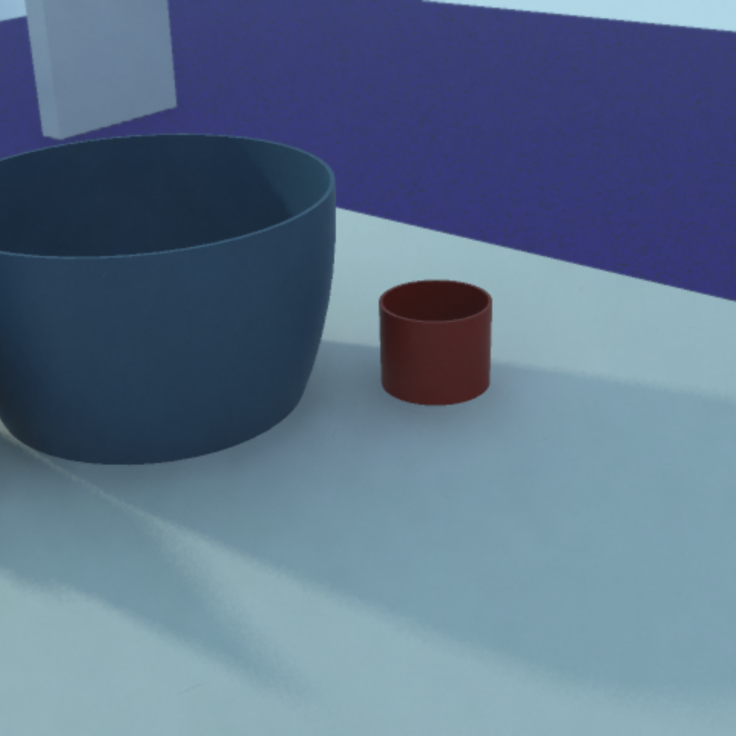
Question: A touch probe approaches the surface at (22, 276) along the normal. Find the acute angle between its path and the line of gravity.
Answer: 89°.

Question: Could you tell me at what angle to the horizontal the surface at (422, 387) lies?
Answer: 89°.

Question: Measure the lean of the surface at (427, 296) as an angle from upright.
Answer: 0°.

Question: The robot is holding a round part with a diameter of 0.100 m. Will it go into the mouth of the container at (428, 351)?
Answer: No.

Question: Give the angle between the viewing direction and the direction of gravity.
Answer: 65°.

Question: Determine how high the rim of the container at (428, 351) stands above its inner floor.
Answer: 0.038 m.

